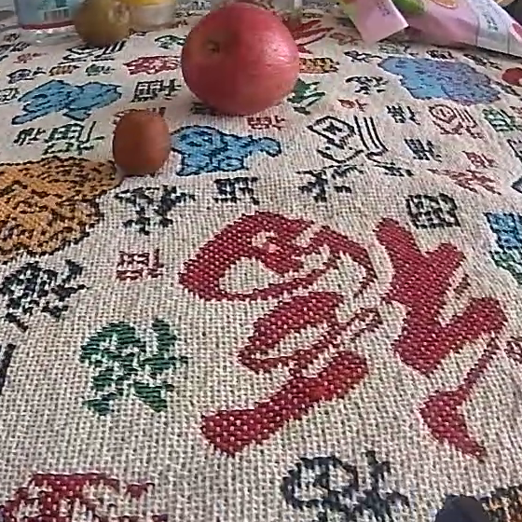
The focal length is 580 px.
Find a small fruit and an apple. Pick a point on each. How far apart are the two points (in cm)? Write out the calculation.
Small fruit: at (139, 141), depth ≈ 25.7 cm
Apple: at (240, 59), depth ≈ 28.1 cm
Difference across the image ≈ 7.5 cm
Depth difference = 28.1 − 25.7 = 2.4 cm
Distance = √(difference across the image² + depth difference²) = √(7.5² + 2.4²) = 7.9 cm
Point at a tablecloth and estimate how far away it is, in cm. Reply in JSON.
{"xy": [300, 357], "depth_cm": 18.9}
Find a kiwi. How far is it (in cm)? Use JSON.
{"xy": [102, 17], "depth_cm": 41.0}
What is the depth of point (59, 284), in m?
0.22
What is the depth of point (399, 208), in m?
0.25
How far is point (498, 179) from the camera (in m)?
0.26
